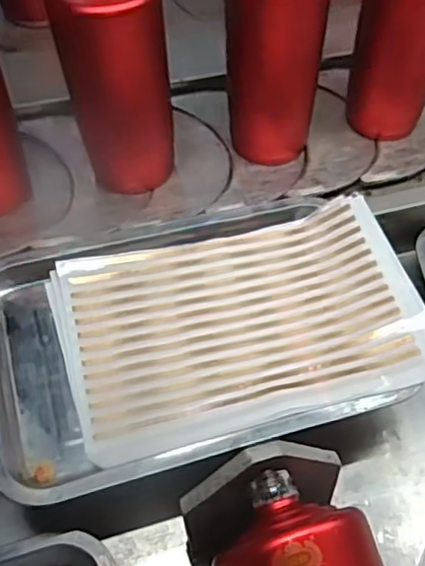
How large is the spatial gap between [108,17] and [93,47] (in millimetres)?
25

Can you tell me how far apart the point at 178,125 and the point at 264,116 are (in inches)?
4.11

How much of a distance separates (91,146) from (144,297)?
0.545 feet

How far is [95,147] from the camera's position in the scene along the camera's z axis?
57.8 centimetres

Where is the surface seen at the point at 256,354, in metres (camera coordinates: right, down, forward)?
(0.033, 0.053, 0.451)

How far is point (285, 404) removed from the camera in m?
0.41

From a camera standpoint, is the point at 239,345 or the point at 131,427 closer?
the point at 131,427

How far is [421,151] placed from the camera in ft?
2.07

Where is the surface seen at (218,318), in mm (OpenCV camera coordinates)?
(5, 28, 474)

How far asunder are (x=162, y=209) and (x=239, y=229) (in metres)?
0.09

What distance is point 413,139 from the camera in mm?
643

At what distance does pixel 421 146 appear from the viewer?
25.06 inches

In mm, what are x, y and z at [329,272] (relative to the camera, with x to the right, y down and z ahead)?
(93, -7, 489)

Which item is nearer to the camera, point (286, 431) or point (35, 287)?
point (286, 431)

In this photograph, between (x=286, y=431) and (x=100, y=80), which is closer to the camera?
(x=286, y=431)

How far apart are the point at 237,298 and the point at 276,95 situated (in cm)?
20.5

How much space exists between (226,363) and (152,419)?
0.07 metres

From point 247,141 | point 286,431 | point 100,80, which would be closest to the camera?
point 286,431

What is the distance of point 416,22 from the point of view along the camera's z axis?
56.8 cm

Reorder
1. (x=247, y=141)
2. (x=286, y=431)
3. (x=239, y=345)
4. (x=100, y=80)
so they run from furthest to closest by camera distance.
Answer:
(x=247, y=141)
(x=100, y=80)
(x=239, y=345)
(x=286, y=431)

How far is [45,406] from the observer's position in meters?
0.43

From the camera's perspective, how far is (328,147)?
638mm

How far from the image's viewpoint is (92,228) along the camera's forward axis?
561 mm
